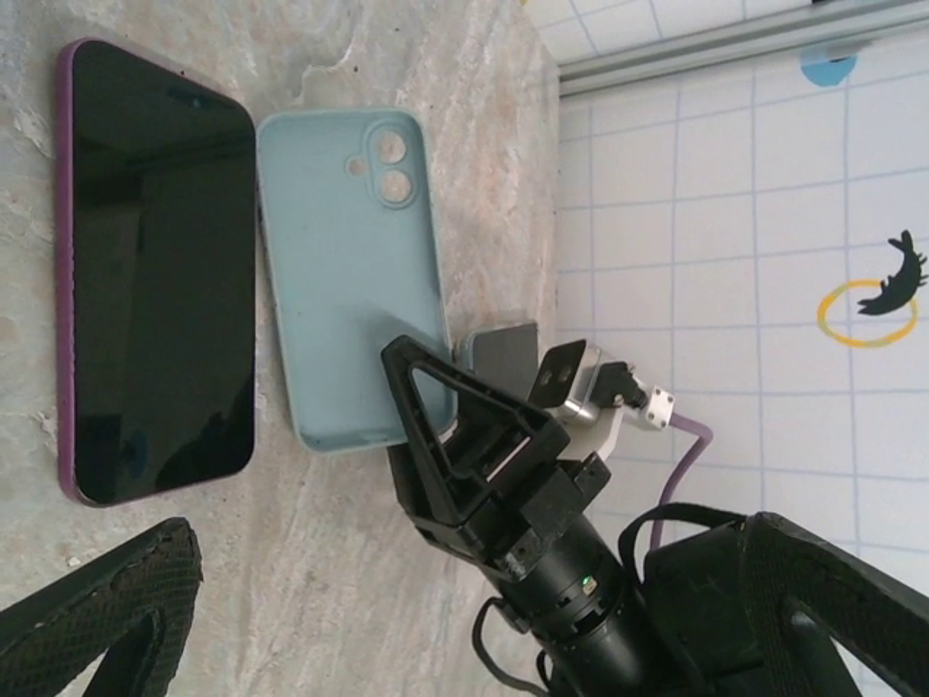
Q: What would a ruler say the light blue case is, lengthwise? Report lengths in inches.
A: 5.9 inches
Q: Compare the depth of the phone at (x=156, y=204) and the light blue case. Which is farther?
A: the light blue case
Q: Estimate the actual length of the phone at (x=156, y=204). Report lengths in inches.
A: 5.7 inches
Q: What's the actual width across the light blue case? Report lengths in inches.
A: 2.8 inches
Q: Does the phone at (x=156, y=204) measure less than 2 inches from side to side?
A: no
